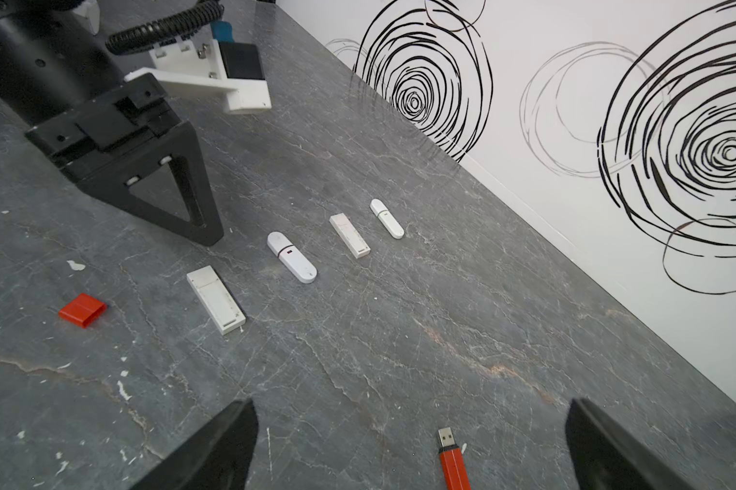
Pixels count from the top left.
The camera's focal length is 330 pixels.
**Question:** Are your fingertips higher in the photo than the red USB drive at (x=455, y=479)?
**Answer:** Yes.

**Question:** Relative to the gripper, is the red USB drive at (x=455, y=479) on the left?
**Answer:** No

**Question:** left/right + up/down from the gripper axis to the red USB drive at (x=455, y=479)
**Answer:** The alignment correction needed for the red USB drive at (x=455, y=479) in the gripper's own frame is 31 mm right and 176 mm down.

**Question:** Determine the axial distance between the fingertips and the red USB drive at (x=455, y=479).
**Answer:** The along-axis distance from the fingertips to the red USB drive at (x=455, y=479) works out to 77 mm.

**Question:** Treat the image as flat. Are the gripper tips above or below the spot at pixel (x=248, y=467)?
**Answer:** The gripper tips appear above the spot at pixel (x=248, y=467) in the image.

